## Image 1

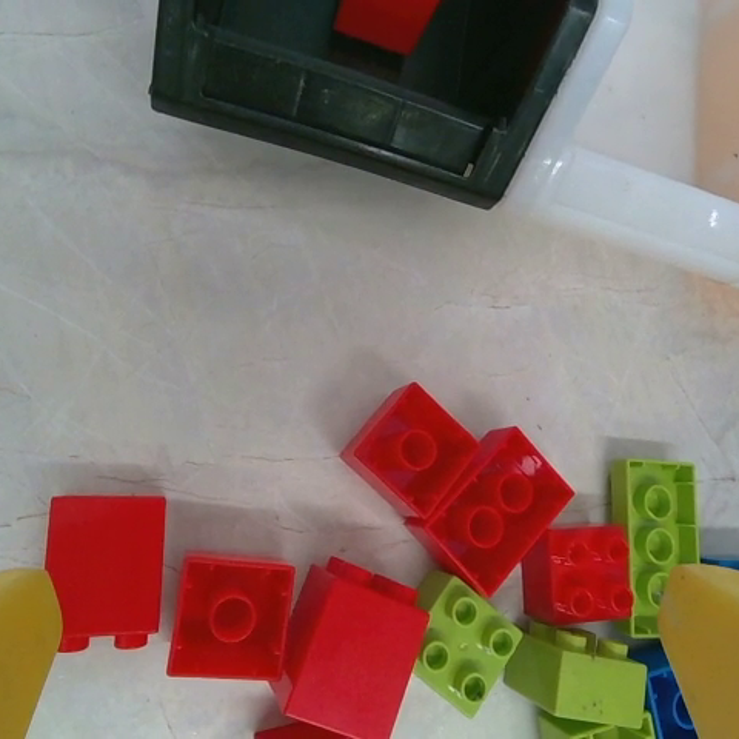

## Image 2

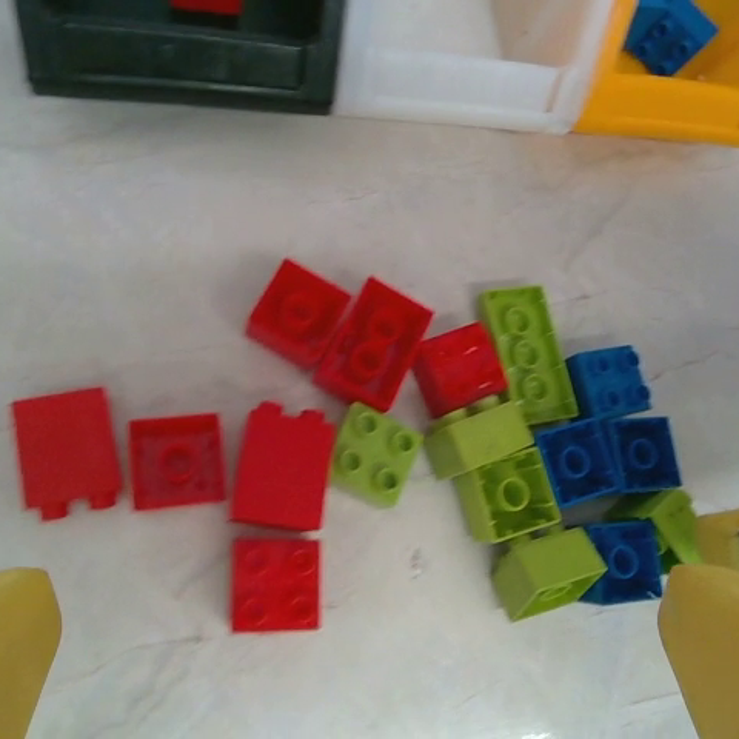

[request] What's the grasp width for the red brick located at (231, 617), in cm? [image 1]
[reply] Around 3.1cm.
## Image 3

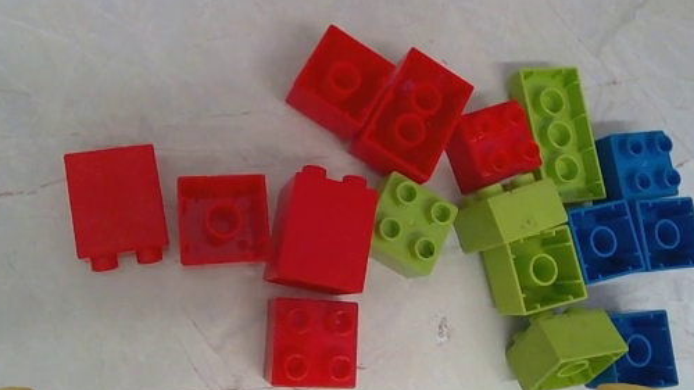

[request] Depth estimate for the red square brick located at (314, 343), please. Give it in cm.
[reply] Around 19.8cm.
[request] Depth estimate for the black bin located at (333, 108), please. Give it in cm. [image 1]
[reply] Around 19.0cm.
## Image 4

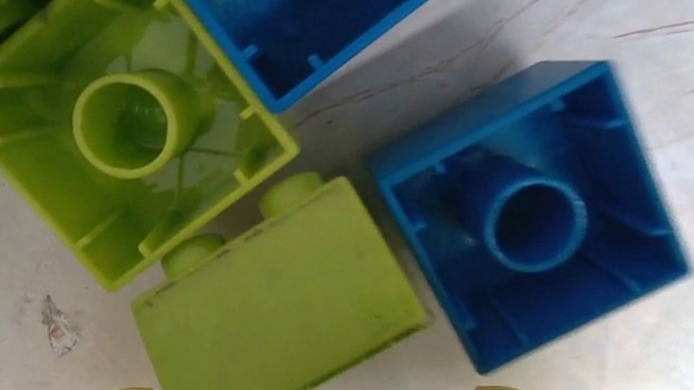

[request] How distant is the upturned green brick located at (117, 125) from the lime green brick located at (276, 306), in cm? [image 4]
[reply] Around 3.6cm.
